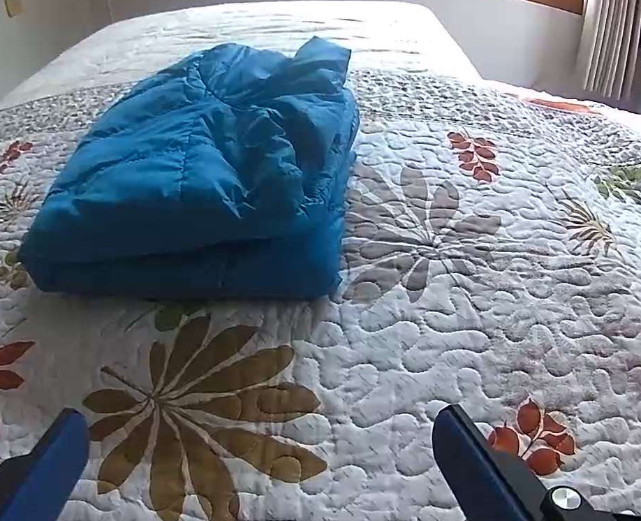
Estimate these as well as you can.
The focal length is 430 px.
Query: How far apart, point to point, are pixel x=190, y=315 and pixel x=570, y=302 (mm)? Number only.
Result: 282
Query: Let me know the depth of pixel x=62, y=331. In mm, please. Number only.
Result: 269
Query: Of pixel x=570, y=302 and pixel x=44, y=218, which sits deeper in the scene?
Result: pixel x=570, y=302
